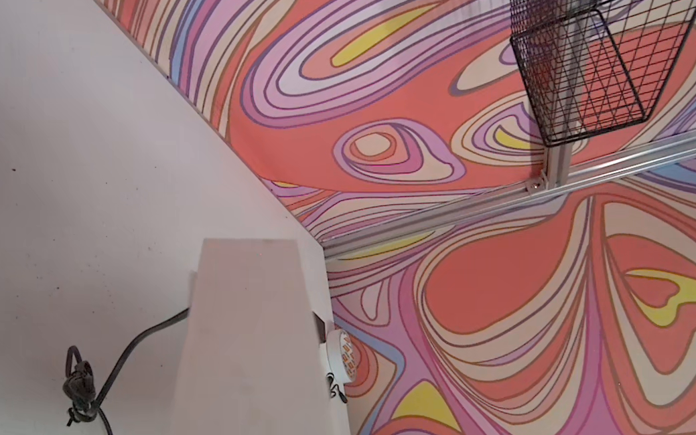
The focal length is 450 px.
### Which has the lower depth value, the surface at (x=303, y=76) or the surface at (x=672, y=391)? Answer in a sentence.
Out of the surface at (x=303, y=76) and the surface at (x=672, y=391), closest to the camera is the surface at (x=303, y=76).

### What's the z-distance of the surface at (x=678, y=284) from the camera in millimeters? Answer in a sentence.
The image puts the surface at (x=678, y=284) at a depth of 844 millimetres.

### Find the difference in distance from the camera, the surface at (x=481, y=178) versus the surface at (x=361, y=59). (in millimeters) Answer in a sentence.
Relative to the surface at (x=361, y=59), the surface at (x=481, y=178) is further back by 305 millimetres.

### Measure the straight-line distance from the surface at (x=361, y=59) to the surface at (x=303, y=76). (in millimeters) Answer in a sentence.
The straight-line distance between the surface at (x=361, y=59) and the surface at (x=303, y=76) is 78 millimetres.

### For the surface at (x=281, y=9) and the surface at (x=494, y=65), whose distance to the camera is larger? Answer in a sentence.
In this photo, of the surface at (x=281, y=9) and the surface at (x=494, y=65), the more distant one is the surface at (x=494, y=65).

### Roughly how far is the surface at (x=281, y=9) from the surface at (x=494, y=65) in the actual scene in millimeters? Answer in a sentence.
The distance of the surface at (x=281, y=9) from the surface at (x=494, y=65) is about 322 millimetres.

